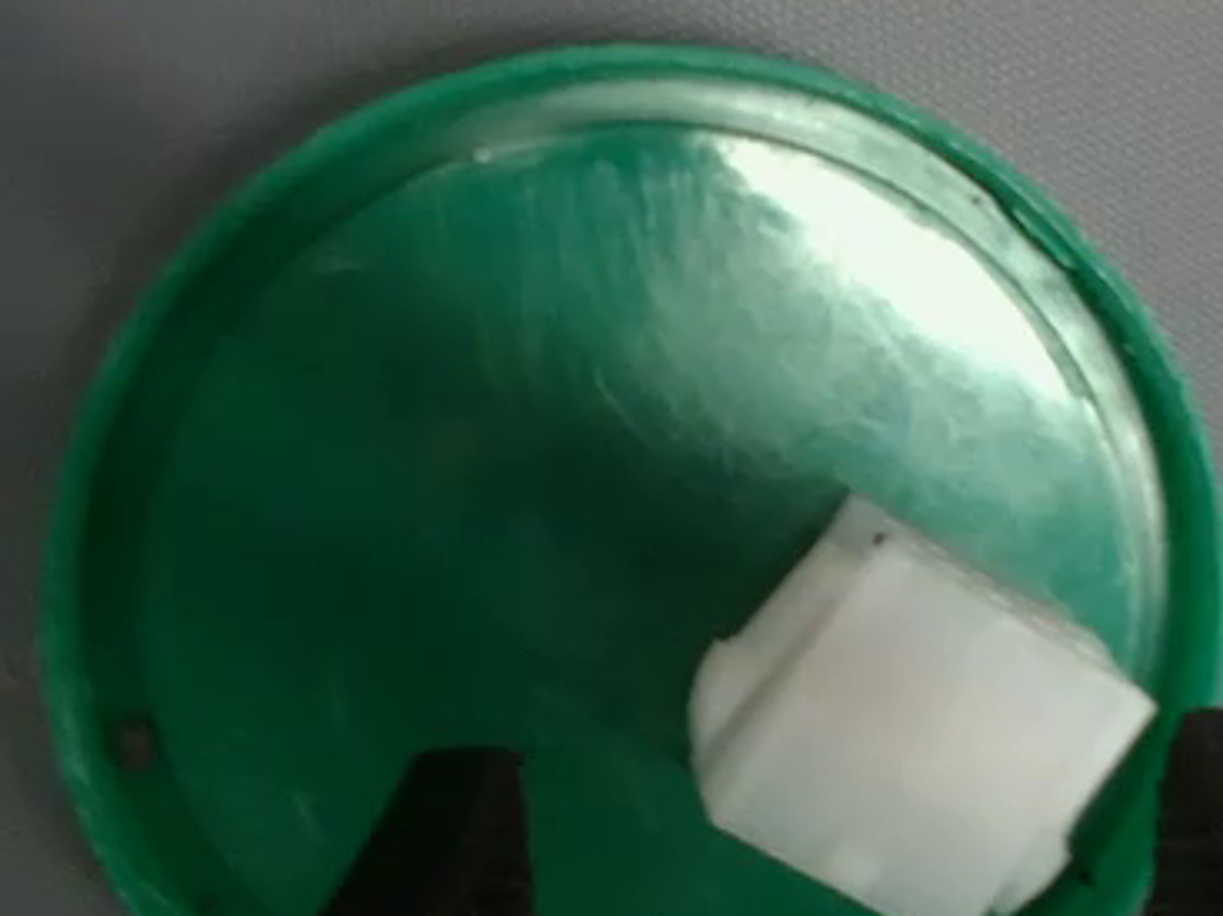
In reality, the tiny white plastic terminal block is 28 mm wide.
The tiny white plastic terminal block has a depth from the camera of 148 mm.
The distance from the camera to the green lid is 155 mm.
As the crow flies, the green lid at (511,384) to the tiny white plastic terminal block at (911,727) is 40 mm.
